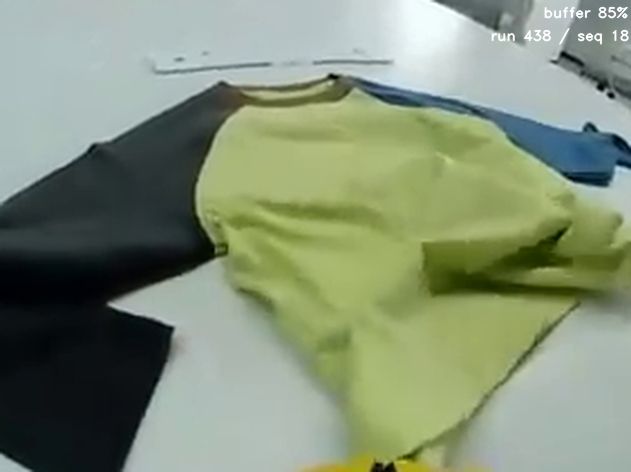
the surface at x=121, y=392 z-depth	18 cm
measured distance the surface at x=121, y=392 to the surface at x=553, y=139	47 cm
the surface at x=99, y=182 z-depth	28 cm
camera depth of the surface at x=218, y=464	16 cm
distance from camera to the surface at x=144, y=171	30 cm
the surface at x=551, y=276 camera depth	26 cm
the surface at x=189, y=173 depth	30 cm
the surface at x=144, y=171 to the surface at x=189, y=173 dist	3 cm
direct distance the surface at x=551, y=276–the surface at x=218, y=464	21 cm
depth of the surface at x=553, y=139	46 cm
